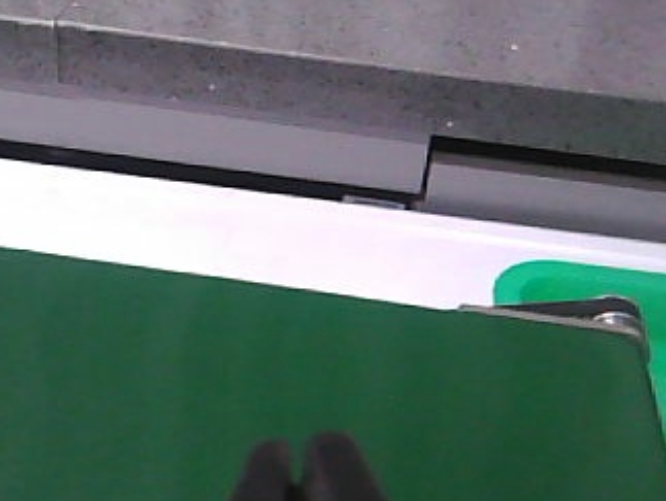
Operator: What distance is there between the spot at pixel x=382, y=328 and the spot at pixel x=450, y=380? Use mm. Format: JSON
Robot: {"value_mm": 38}
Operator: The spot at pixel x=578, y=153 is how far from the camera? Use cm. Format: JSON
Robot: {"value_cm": 59.4}
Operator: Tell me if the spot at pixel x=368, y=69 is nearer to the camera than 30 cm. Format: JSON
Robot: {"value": false}
